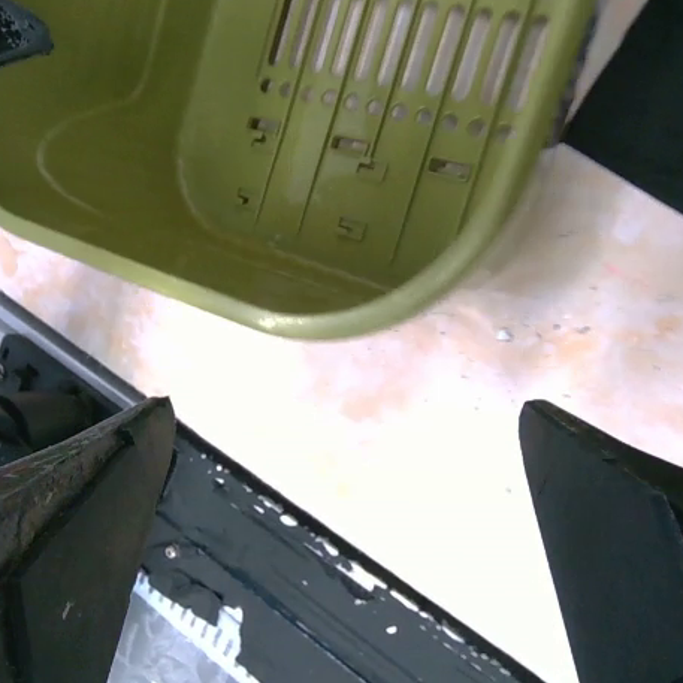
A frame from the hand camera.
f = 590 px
Q: What's the distance to the container at x=293, y=151 from the camera position?
[1] 0.17 metres
[2] 0.80 metres
[3] 1.73 metres
[4] 0.37 metres
A: [4]
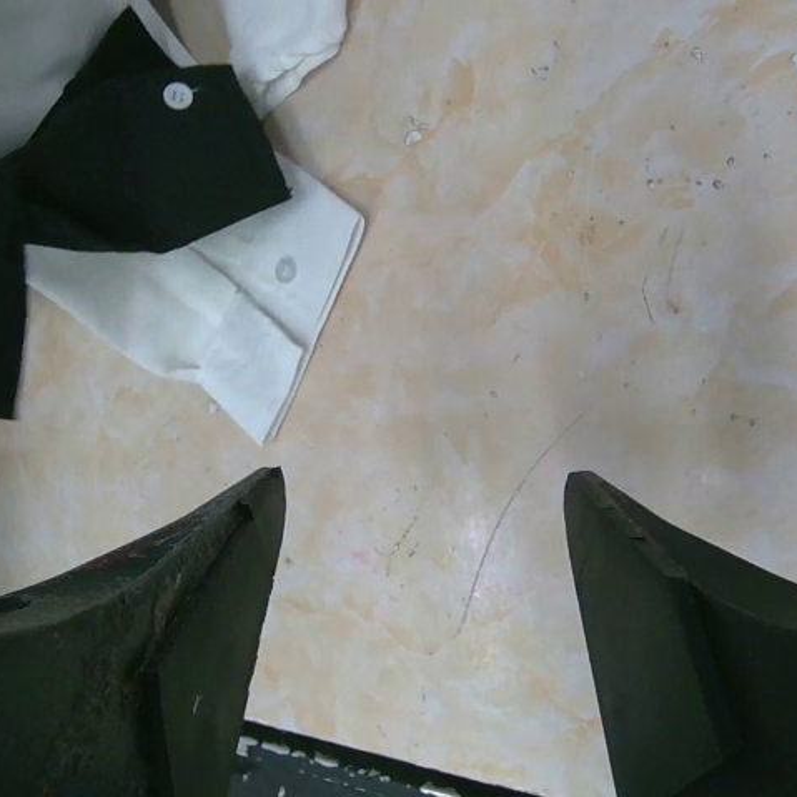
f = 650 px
Q: What's the distance to the cloth at x=282, y=39 from the camera position?
[1] 0.60 metres
[2] 0.28 metres
[3] 0.14 metres
[4] 0.06 metres
A: [2]
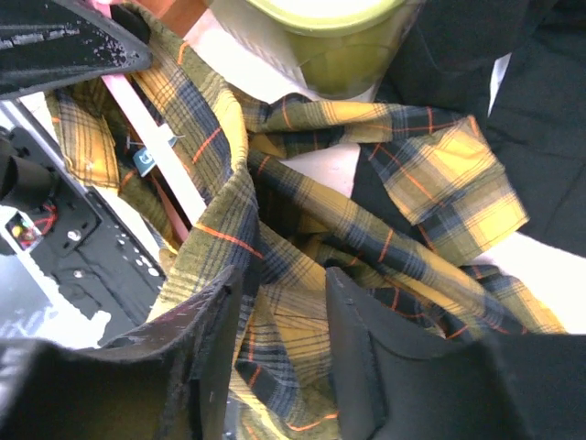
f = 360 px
Q: What's the distance to the plaid shirt at x=414, y=151 from the camera position?
[1] 0.78 metres
[2] 1.65 metres
[3] 0.36 metres
A: [3]
